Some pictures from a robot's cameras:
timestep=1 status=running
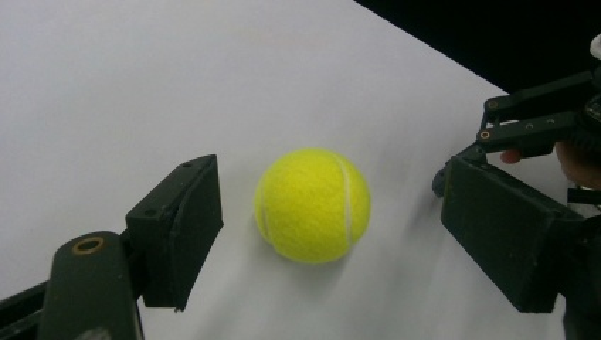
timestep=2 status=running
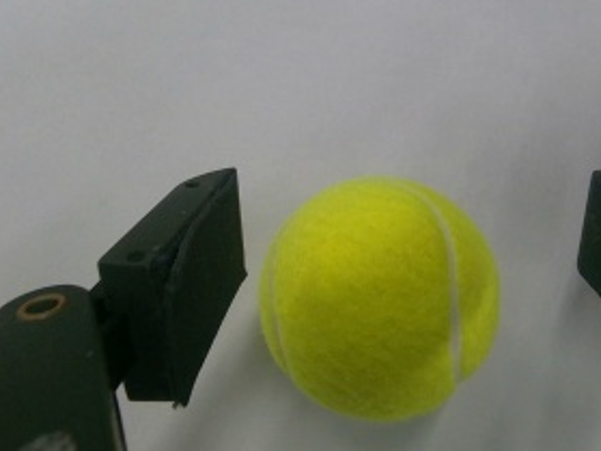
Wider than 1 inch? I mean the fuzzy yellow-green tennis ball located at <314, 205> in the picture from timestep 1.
yes
